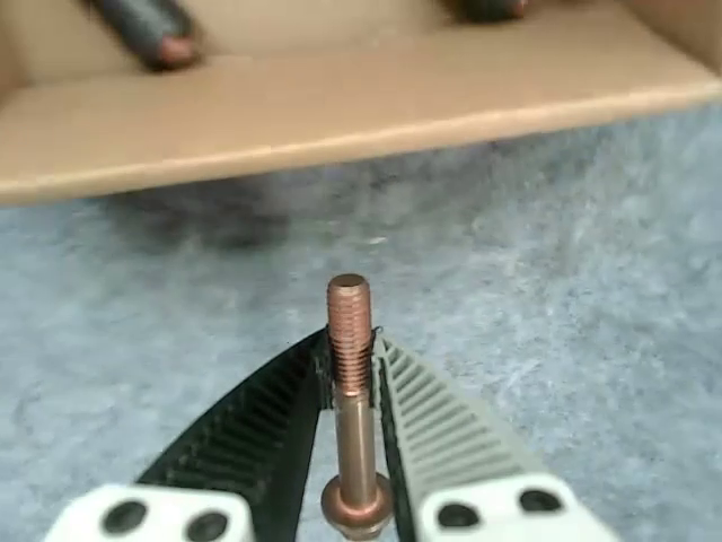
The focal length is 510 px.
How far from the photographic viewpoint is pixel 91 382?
0.177 meters

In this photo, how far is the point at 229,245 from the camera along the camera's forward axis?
15.6cm

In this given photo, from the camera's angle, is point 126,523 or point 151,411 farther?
point 151,411

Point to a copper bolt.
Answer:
[350, 312]

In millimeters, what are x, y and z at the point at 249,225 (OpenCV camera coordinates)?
(-33, -14, 154)

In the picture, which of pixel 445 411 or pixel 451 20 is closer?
pixel 445 411

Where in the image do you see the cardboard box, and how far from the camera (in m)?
(337, 106), 0.102 m

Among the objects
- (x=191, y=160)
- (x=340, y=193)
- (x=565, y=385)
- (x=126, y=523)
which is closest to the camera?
(x=126, y=523)

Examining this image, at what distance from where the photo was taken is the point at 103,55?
133 millimetres

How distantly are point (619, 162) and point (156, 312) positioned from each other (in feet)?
0.482

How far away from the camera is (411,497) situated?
0.257 feet

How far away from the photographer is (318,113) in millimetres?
101

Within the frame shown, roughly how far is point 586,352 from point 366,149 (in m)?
0.113

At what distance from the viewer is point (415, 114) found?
0.095m

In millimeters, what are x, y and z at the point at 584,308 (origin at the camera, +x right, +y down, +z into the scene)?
(70, 12, 160)

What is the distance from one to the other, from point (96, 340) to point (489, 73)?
0.147 metres

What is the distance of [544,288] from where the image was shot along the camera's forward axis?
15.8cm

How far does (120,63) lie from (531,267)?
0.422ft

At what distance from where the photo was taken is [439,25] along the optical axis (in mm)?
128
